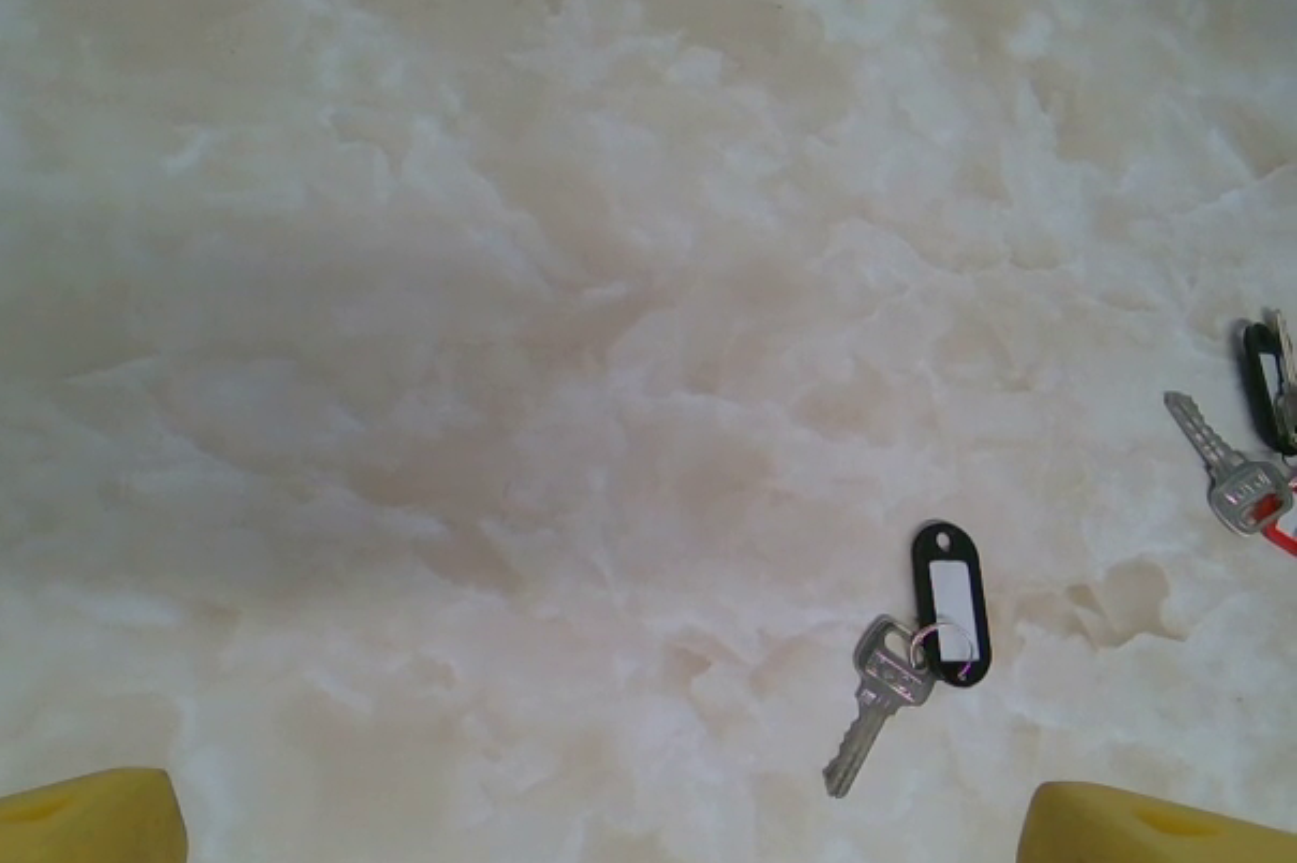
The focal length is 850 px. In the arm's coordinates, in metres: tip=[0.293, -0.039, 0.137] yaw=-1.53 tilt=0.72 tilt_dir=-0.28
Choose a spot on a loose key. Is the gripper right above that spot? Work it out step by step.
Loose key: pixel (875, 707)
Where the gripper would land: (468, 752)
Gap right in the image ≈ 0.114 m
Gap up in the image ≈ 0.011 m
Image right, in the arm's axes = (cos(yaw), sin(yaw)) = (cos(-1.53), sin(-1.53)) = (0.041, -0.999)
Image up, in the arm's axes = (-sin(yaw), cos(yaw)) = (0.999, 0.041)
Move = gap right × image right + gap up × image up = 0.114 × (0.041, -0.999) + 0.011 × (0.999, 0.041) = (0.016, -0.113) m
Target = tip + move = (0.293, -0.039) + (0.016, -0.113) = (0.309, -0.152) m
Length of the move = √(0.016² + (-0.113)²) = 0.114 m
Lined up (within 0.02 m)? 0.114 ≥ 0.02, so no
